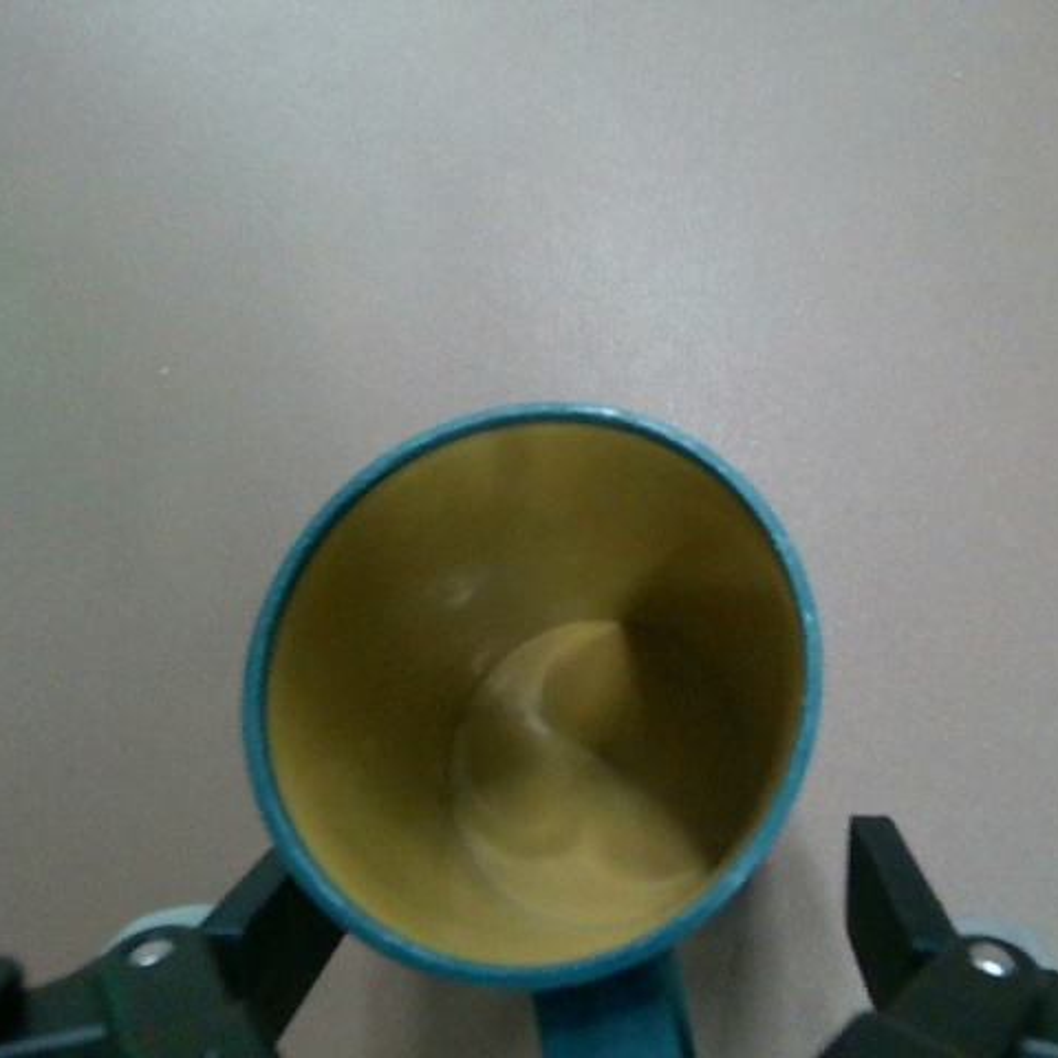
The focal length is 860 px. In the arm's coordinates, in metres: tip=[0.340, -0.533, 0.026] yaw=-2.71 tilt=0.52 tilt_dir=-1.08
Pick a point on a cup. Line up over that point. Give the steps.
Cup: pixel (532, 693)
Going straight down, the gripper lands at: (614, 871)
Gap right in the image ≈ -0.020 m
Gap up in the image ≈ 0.041 m
Image right, in the arm's axes = (cos(yaw), sin(yaw)) = (cos(-2.71), sin(-2.71)) = (-0.908, -0.418)
Image up, in the arm's axes = (-sin(yaw), cos(yaw)) = (0.418, -0.908)
Move = gap right × image right + gap up × image up = -0.020 × (-0.908, -0.418) + 0.041 × (0.418, -0.908) = (0.035, -0.029) m
Goal = tip + move = (0.340, -0.533) + (0.035, -0.029) = (0.375, -0.562) m
Length of the move = √(0.035² + (-0.029)²) = 0.045 m
Lined up before the move (within 0.02 m)? 0.045 ≥ 0.02, so no
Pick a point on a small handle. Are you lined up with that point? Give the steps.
Small handle: pixel (627, 1015)
Going straight down, the gripper lands at: (614, 871)
Gap right in the image ≈ 0.009 m
Gap up in the image ≈ -0.023 m
Image right, in the arm's axes = (cos(yaw), sin(yaw)) = (cos(-2.71), sin(-2.71)) = (-0.908, -0.418)
Image up, in the arm's axes = (-sin(yaw), cos(yaw)) = (0.418, -0.908)
Move = gap right × image right + gap up × image up = 0.009 × (-0.908, -0.418) + (-0.023) × (0.418, -0.908) = (-0.018, 0.017) m
Goal = tip + move = (0.340, -0.533) + (-0.018, 0.017) = (0.322, -0.516) m
Length of the move = √((-0.018)² + 0.017²) = 0.025 m
Lined up (within 0.02 m)? 0.025 ≥ 0.02, so no
